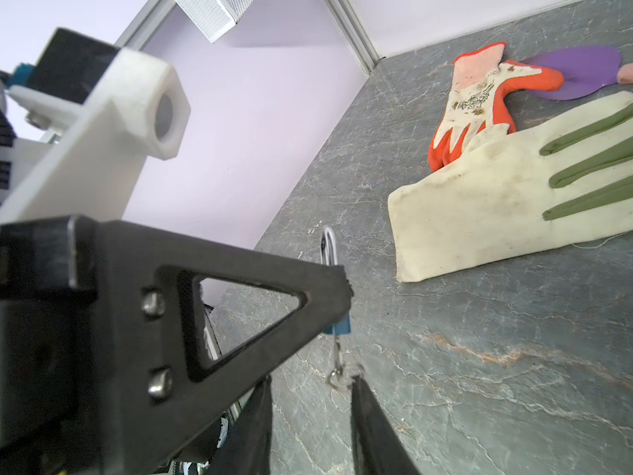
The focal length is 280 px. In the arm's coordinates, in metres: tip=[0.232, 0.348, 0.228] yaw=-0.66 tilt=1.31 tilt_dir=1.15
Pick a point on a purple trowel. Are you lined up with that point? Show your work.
Purple trowel: at (589, 65)
Spot straight below the gripper: (489, 458)
Gap right in the image ≈ 0.241 m
Gap up in the image ≈ 0.310 m
Image right, in the arm's axes = (cos(yaw), sin(yaw)) = (cos(-0.66), sin(-0.66)) = (0.790, -0.613)
Image up, in the arm's axes = (-sin(yaw), cos(yaw)) = (0.613, 0.790)
Move = gap right × image right + gap up × image up = 0.241 × (0.790, -0.613) + 0.310 × (0.613, 0.790) = (0.380, 0.097) m
New position = tip + move = (0.232, 0.348) + (0.380, 0.097) = (0.612, 0.445) m
Length of the move = √(0.380² + 0.097²) = 0.392 m
Lined up (within 0.02 m)? 0.392 ≥ 0.02, so no
